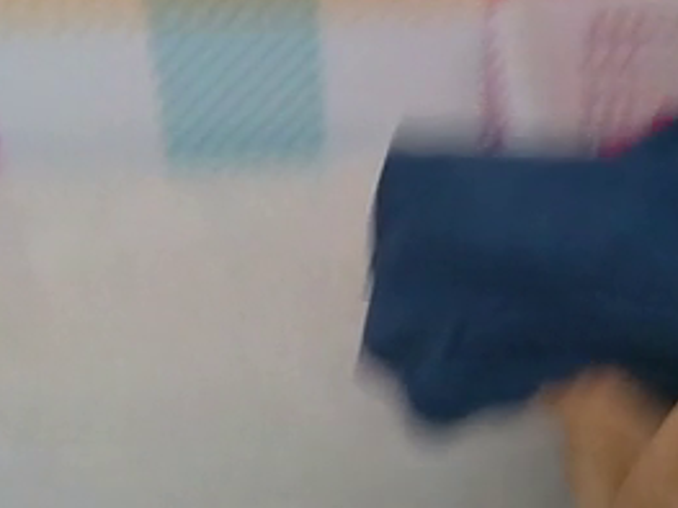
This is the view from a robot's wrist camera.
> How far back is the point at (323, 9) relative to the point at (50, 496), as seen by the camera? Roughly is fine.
14 cm
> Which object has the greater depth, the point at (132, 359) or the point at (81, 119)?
The point at (81, 119)
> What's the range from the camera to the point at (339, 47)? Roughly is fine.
54 cm
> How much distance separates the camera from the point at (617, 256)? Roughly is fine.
27 cm
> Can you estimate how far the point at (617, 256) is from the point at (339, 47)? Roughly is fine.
29 cm
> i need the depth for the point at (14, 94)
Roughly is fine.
55 cm
